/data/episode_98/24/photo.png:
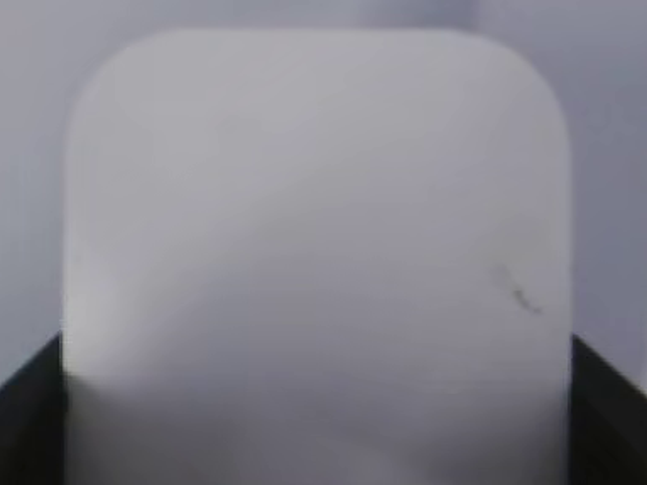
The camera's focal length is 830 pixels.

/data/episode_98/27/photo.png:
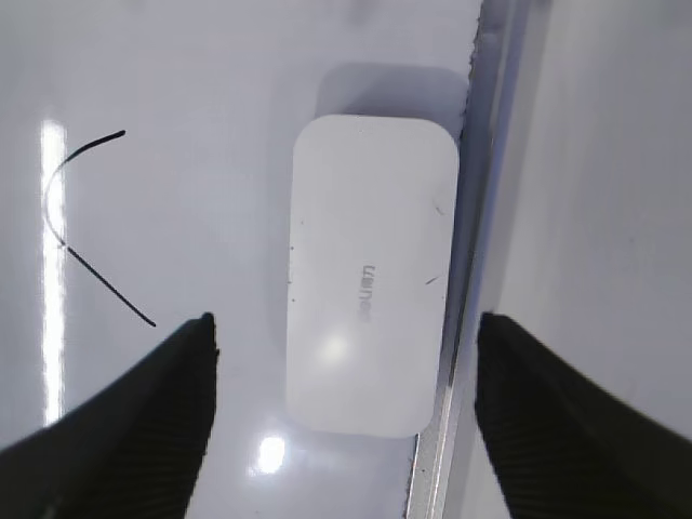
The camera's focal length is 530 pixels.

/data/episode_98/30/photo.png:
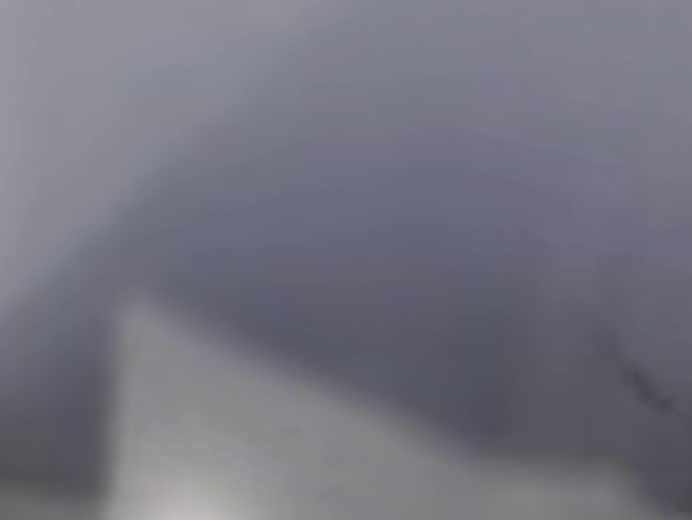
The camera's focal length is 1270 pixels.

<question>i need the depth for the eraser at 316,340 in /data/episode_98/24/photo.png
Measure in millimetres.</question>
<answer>From where the picture was taken, the eraser at 316,340 in /data/episode_98/24/photo.png is about 99 mm away.</answer>
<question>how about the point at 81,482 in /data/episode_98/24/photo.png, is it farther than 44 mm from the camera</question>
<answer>yep</answer>
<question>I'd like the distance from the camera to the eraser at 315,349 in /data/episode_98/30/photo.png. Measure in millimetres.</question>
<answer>In camera coordinates, the eraser at 315,349 in /data/episode_98/30/photo.png has a depth of 95 mm.</answer>
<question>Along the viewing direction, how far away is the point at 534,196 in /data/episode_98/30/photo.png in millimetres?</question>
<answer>The point at 534,196 in /data/episode_98/30/photo.png lies at roughly 94 mm from the camera.</answer>
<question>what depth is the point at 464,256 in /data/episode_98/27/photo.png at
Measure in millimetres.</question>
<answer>The camera depth at the point at 464,256 in /data/episode_98/27/photo.png is 237 mm.</answer>
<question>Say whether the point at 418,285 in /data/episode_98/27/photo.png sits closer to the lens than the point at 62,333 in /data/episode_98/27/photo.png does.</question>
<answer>yep</answer>
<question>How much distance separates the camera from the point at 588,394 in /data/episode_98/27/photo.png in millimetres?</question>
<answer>From where the picture was taken, the point at 588,394 in /data/episode_98/27/photo.png is about 83 mm away.</answer>
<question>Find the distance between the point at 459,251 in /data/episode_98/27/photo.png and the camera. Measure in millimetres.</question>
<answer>Looking through the camera, the point at 459,251 in /data/episode_98/27/photo.png is about 237 mm away.</answer>
